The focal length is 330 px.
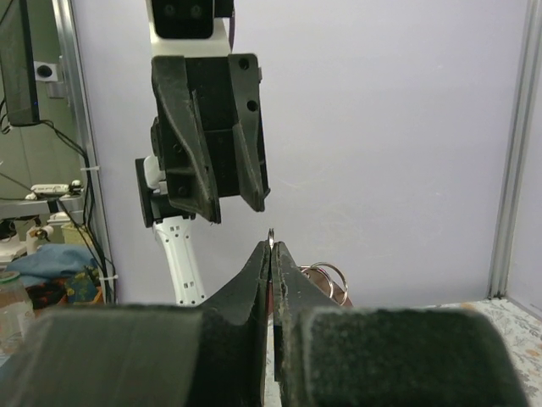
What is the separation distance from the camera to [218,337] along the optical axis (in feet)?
0.12

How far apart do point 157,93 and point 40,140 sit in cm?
249.7

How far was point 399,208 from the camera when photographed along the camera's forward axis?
838mm

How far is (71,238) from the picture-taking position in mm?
1175

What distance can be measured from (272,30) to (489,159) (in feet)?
2.03

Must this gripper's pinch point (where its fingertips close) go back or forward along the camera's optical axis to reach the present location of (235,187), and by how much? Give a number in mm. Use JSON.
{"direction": "forward", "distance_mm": 102}

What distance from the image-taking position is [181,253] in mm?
550

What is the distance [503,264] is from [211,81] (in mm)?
958

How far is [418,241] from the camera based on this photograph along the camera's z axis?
86.6cm

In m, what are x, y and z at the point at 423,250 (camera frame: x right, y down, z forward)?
(0.397, 0.114, 0.873)

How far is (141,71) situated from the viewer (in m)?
0.70

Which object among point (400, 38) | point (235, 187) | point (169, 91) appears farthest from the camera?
point (400, 38)

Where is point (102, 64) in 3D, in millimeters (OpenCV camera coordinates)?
(-363, -302, 692)

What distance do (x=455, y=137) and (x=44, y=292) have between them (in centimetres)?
107.3

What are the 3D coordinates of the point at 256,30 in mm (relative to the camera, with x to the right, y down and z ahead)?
(-38, -379, 708)

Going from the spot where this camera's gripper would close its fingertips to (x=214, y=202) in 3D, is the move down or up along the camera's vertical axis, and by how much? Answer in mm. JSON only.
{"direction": "up", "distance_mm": 21}

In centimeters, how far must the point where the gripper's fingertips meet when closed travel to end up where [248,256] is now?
69.2

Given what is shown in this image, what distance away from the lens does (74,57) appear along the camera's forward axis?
2.208 ft

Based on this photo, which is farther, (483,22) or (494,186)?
(494,186)

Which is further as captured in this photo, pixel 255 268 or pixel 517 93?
pixel 517 93

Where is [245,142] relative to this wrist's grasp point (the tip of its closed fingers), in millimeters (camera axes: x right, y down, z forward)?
(-17, -58, 56)

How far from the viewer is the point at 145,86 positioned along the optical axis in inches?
28.03

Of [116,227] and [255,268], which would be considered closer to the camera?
[255,268]

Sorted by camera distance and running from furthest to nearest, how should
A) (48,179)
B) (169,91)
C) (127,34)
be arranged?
1. (48,179)
2. (127,34)
3. (169,91)

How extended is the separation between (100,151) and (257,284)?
758 mm

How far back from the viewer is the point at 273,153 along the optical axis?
775 millimetres

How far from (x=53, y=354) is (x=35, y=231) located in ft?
4.71
